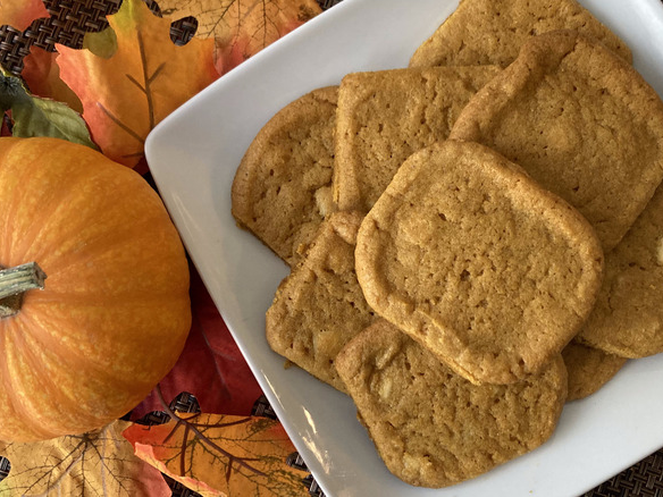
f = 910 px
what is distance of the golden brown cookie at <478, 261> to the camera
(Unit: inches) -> 11.0
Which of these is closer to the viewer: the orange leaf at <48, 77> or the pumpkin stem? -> pumpkin stem
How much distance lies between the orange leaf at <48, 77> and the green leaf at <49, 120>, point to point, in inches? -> 0.9
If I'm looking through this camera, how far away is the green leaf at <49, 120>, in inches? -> 12.1
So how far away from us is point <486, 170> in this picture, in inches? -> 10.9
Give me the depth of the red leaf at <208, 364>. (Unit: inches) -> 12.8
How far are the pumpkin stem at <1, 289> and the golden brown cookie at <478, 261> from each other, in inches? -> 5.5
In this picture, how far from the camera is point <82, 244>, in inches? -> 10.5
